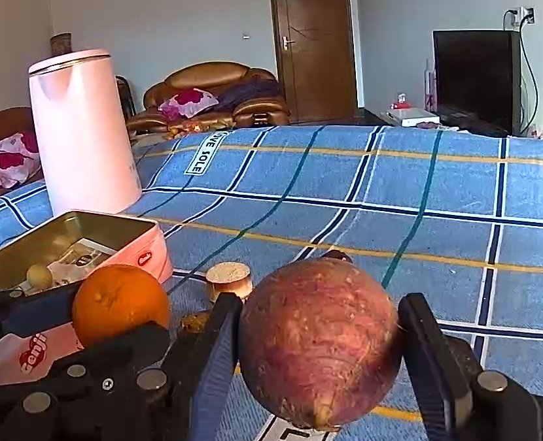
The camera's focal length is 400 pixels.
Which is farther out, the round reddish-purple fruit at [319, 342] or pixel [188, 204]? pixel [188, 204]
Judging by depth only, is pixel [209, 116] nearer to the viewer than pixel [201, 155]? Answer yes or no. no
checking depth order, pixel [214, 81] or pixel [415, 343] nearer the camera? pixel [415, 343]
From the viewpoint of this shot, is pixel [451, 189] under 60 centimetres away? Answer yes or no. yes
Tell me how far into the scene pixel [479, 185] sits, measured from the camera. (in centimeters) No need to be exact. Don't use digits. thirty-seven centimetres
How much distance lies between pixel [479, 185] and the round reddish-purple fruit at [319, 342], point to point? (in centimeters) No need to be exact. Don't use digits. thirty-five centimetres
